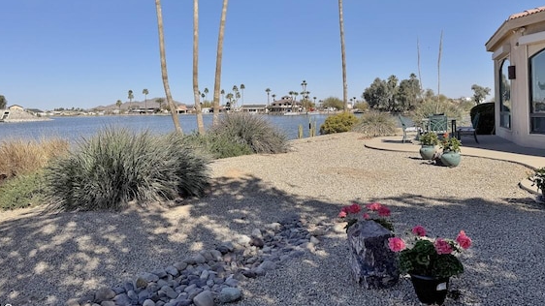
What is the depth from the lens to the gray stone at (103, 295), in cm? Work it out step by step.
Edge pixels: (94, 297), (115, 293)
True size across the line of sight ~ 16.8 cm
Size in pixels = sqrt((115 - 94)**2 + (297 - 293)**2) = 21 px
Focal length ~ 390 px
Depth = focal length * true size / size in pixels = 390 * 16.8 / 21 = 312.0 cm
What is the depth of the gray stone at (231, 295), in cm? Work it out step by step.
Edge pixels: (218, 295), (242, 295)
True size across the line of sight ~ 17.5 cm
Size in pixels = 242 - 218 = 24 px
Depth = focal length * true size / size in pixels = 390 * 17.5 / 24 = 284.4 cm
